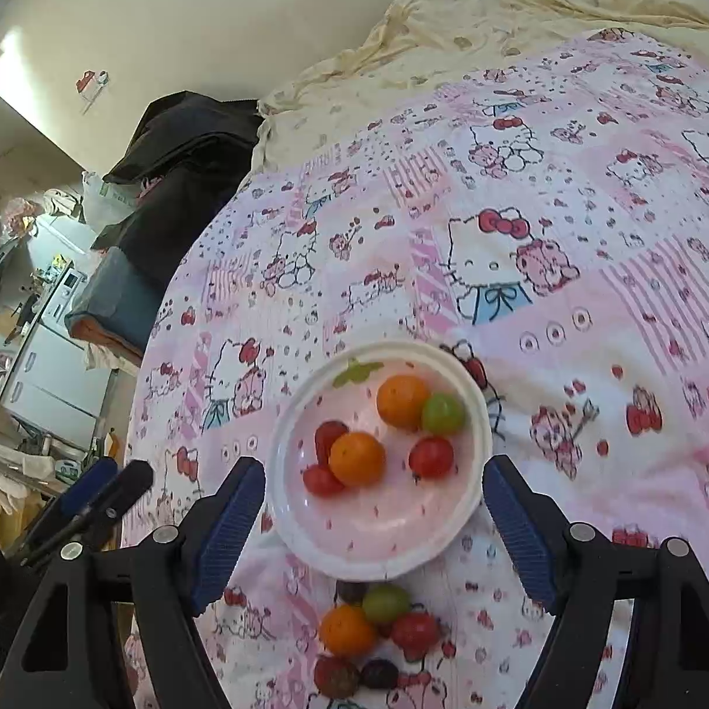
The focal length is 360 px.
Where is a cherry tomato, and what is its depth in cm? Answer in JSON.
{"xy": [431, 457], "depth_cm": 24.6}
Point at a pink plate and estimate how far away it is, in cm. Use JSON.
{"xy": [379, 531], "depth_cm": 25.9}
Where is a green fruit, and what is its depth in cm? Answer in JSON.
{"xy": [386, 602], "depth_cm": 20.6}
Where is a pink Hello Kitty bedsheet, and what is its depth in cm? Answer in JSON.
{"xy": [616, 233], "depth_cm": 23.7}
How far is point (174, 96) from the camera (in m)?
0.917
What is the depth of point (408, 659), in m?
0.187
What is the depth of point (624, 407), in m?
0.189
